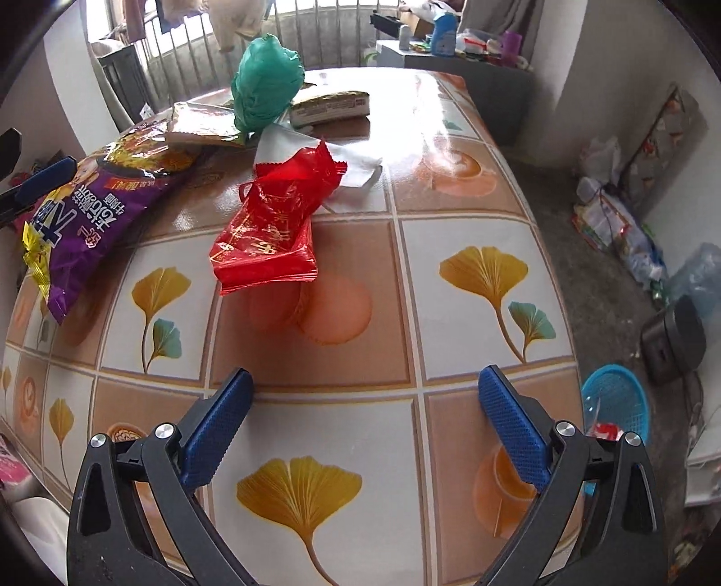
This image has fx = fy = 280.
**what is distance of the spot at (266, 291) to the camera**
134 millimetres

**Calculate the distance from the spot at (463, 158) to the table at (450, 288).**
123 millimetres

**Say the depth of the spot at (383, 324).**
126 millimetres

